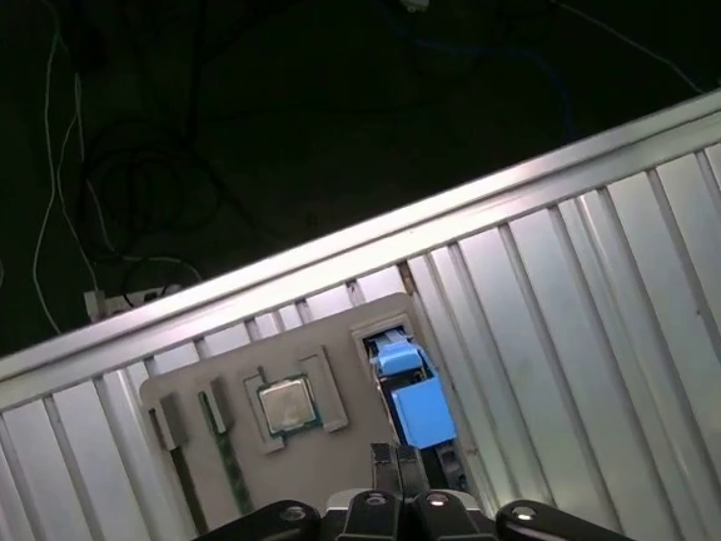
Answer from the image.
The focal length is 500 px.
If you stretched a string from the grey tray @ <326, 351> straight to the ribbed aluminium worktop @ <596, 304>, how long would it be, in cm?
Approx. 20.2 centimeters.
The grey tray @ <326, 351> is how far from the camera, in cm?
Approx. 35.3 centimeters.
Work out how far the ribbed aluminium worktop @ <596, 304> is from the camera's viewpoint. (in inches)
Approx. 14.3 inches.
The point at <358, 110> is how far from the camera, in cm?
Approx. 120.5 centimeters.
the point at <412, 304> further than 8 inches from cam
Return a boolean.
True
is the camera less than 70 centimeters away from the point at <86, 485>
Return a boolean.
True
